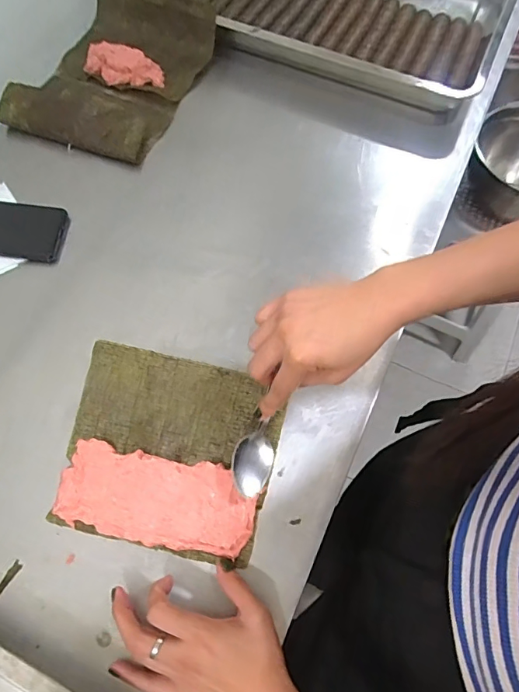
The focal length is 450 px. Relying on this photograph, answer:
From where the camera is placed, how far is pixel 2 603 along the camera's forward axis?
366mm

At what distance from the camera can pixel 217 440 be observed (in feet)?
1.474

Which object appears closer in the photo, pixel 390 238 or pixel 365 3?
pixel 390 238

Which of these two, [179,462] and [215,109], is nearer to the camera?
[179,462]

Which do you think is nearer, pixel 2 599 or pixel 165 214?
pixel 2 599

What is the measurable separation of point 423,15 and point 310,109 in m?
0.257

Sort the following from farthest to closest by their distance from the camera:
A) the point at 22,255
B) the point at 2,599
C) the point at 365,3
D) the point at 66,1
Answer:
the point at 66,1 > the point at 365,3 > the point at 22,255 > the point at 2,599

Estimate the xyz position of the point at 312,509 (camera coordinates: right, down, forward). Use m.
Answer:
(0.051, 0.158, 0.425)

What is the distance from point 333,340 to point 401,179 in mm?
392

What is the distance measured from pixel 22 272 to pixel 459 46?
2.311 feet

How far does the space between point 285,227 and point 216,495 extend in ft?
1.131

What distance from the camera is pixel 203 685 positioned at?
0.324m

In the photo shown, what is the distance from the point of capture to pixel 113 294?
53.1 centimetres

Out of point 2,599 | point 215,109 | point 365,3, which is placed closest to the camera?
point 2,599

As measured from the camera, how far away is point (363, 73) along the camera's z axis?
67.2 cm

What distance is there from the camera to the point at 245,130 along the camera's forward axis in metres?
0.657

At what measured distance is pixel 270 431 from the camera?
1.466 ft

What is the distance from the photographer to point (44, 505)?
1.332 ft

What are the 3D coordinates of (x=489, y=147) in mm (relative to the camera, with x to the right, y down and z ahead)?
(519, -444, 1088)

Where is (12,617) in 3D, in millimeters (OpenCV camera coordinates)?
(-212, 232, 362)

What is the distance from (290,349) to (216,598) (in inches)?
9.16

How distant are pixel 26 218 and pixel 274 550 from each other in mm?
482

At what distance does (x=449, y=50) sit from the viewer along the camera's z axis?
2.369ft
